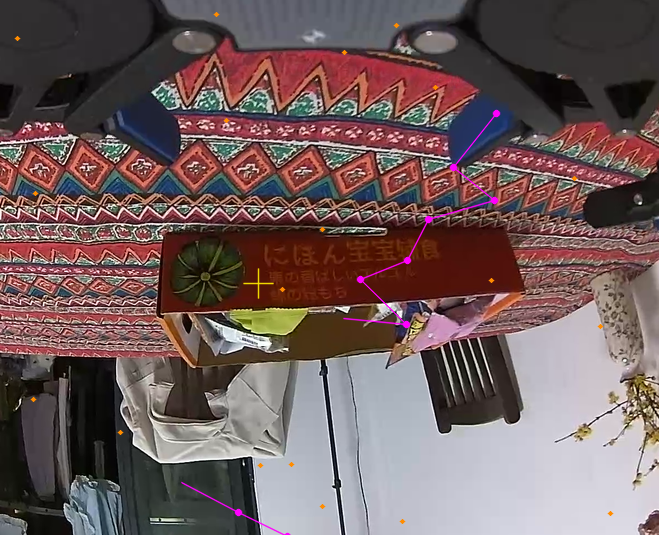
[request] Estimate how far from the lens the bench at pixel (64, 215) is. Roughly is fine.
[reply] roughly 27 centimetres
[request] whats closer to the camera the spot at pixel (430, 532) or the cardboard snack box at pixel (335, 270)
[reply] the cardboard snack box at pixel (335, 270)
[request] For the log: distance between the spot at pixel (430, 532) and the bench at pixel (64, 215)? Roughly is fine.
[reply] roughly 161 centimetres
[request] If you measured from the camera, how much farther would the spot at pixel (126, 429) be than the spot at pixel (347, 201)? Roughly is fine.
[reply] roughly 146 centimetres
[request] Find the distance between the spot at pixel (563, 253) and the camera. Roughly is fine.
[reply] roughly 48 centimetres
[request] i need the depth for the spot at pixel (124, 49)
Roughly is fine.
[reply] roughly 5 centimetres
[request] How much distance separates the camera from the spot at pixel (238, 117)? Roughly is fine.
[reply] roughly 21 centimetres
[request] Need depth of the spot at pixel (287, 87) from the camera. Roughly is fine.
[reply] roughly 20 centimetres
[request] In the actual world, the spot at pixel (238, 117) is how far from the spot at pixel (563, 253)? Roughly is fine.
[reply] roughly 45 centimetres
